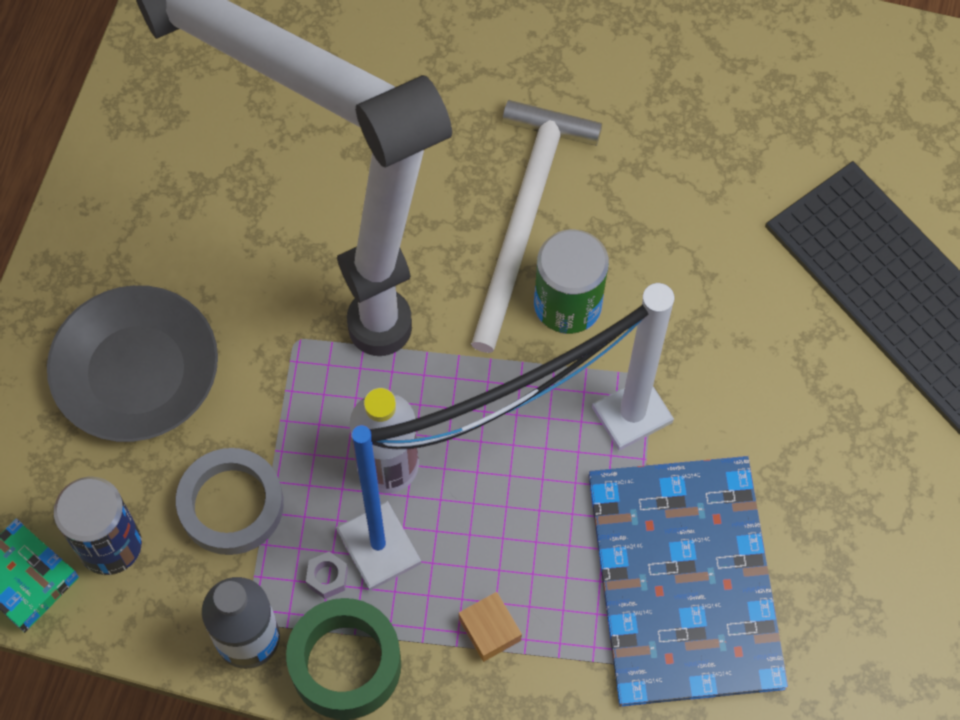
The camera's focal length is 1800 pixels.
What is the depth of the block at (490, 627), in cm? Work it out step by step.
Real size: about 5.4 cm
Endpoints: (476, 603), (503, 650)
Size in pixels = sqrt((503 - 476)^2 + (650 - 603)^2) = 54 px
Depth = focal length * real size / size in pixels = 1800 * 5.4 / 54 = 180.0 cm
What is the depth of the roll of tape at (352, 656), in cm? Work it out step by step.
Real size: about 10.9 cm
Endpoints: (288, 668), (399, 649)
Size in pixels = sqrt((399 - 288)^2 + (668 - 649)^2) = 113 px
Depth = focal length * real size / size in pixels = 1800 * 10.9 / 113 = 173.6 cm
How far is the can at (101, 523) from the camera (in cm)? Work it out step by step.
Real size: about 6.4 cm
Endpoints: (69, 543), (127, 508)
Size in pixels = sqrt((127 - 69)^2 + (543 - 508)^2) = 68 px
Depth = focal length * real size / size in pixels = 1800 * 6.4 / 68 = 169.4 cm
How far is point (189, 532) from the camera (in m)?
1.823
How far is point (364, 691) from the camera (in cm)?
173.5
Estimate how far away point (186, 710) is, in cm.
265.3
